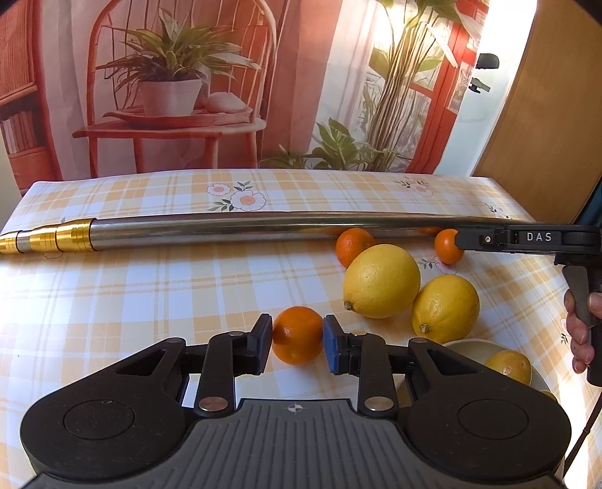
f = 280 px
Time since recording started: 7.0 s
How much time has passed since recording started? 7.0 s
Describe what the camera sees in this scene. A black gripper reaches over a table covered with a plaid cloth, with a small orange fruit between its fingers. Other citrus fruit, a pale dish and a long metal pole are on the table, and a hand holds another black device at the right. Behind the table is a picture of a chair with a potted plant on it.
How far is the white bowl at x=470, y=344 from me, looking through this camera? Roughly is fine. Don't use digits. seven inches
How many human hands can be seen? One
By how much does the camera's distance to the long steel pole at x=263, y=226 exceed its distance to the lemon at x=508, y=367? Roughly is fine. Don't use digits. four inches
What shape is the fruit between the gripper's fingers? Round, like a ball
